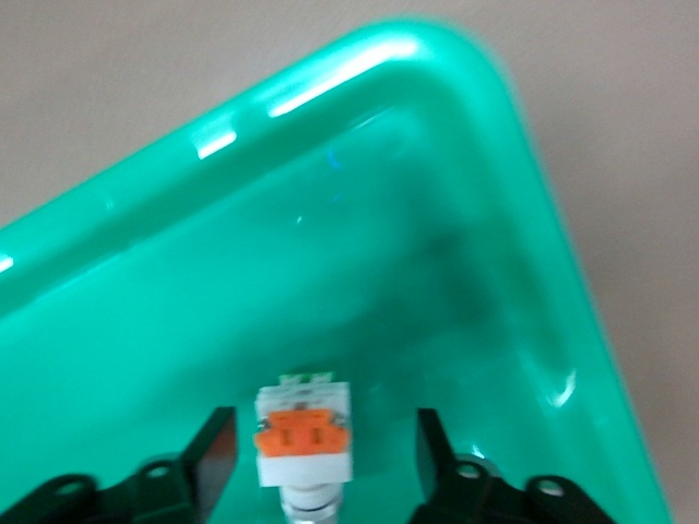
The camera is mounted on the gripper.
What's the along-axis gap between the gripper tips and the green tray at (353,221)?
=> Estimated 0.5 inches.
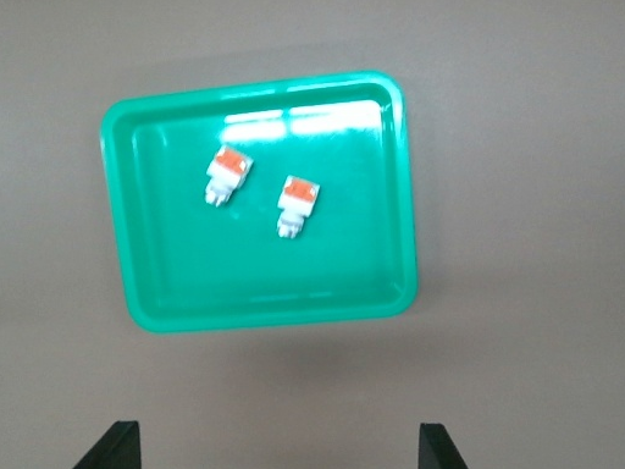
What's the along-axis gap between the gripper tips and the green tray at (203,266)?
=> Estimated 15.9 inches.
